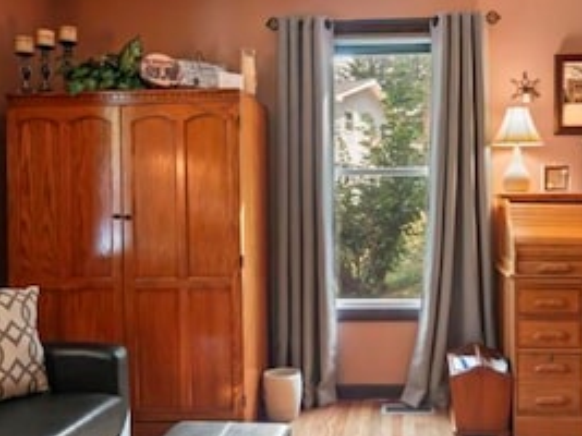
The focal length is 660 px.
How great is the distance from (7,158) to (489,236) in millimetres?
2571

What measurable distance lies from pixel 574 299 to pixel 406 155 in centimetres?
139

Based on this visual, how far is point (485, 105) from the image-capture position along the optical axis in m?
3.65

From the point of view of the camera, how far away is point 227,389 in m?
3.33

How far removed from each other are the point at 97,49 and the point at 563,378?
324 cm

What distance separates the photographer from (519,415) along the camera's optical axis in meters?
3.06

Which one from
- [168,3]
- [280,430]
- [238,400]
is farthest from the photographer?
[168,3]

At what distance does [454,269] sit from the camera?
371 centimetres

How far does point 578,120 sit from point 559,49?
436mm

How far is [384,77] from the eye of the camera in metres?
3.98

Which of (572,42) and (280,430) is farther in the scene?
(572,42)

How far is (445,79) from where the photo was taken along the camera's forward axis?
3.65 meters

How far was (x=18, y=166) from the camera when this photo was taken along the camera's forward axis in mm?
3469

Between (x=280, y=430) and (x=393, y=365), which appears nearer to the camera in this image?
(x=280, y=430)

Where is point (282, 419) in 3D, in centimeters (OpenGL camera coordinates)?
(-3, -109, -360)

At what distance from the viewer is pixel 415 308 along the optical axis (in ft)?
12.8

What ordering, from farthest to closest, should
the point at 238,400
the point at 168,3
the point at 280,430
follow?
1. the point at 168,3
2. the point at 238,400
3. the point at 280,430

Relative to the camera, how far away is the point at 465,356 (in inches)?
129

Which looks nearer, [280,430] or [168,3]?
[280,430]

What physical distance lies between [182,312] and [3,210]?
1.16 metres

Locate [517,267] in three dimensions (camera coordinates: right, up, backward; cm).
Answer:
(111, -24, -308)

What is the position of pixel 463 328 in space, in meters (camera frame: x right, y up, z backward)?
(0.99, -0.63, -3.66)

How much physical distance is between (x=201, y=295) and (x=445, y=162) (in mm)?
1518
